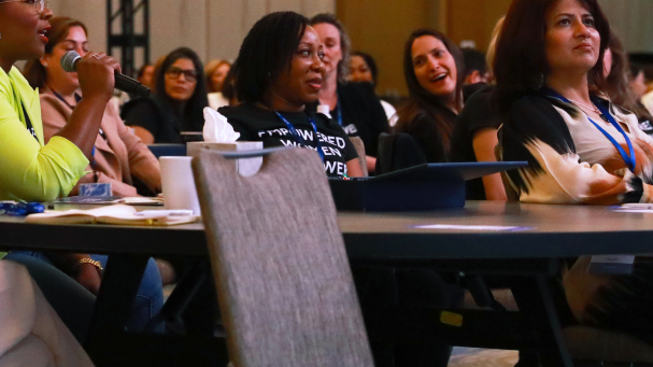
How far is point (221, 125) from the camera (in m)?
4.03
